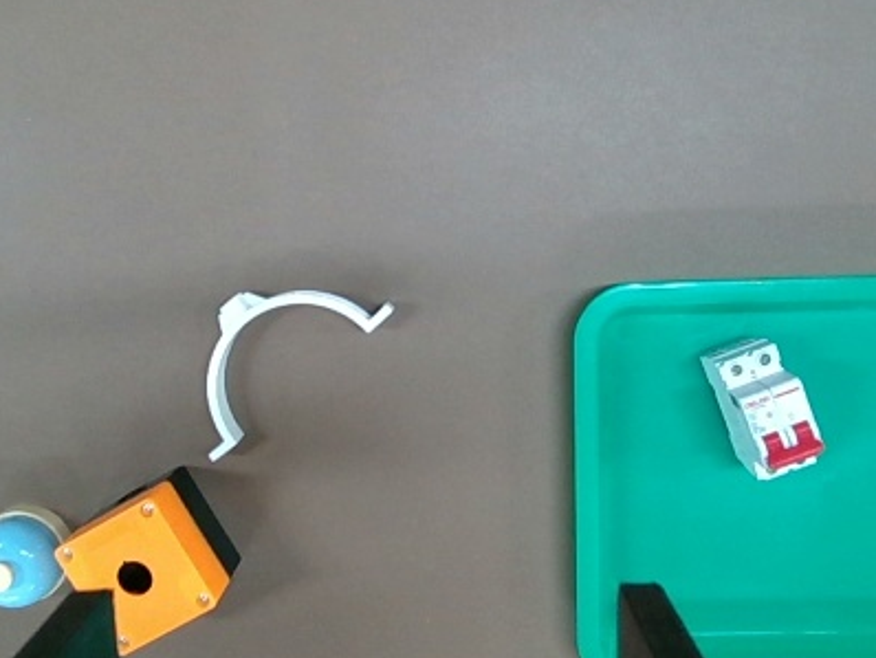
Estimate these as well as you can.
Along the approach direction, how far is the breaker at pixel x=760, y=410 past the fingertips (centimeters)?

31.2 cm.

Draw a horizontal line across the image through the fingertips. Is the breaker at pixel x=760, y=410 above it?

Yes.

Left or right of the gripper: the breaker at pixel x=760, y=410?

Right.

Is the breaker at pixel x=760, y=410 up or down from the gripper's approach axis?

Down.

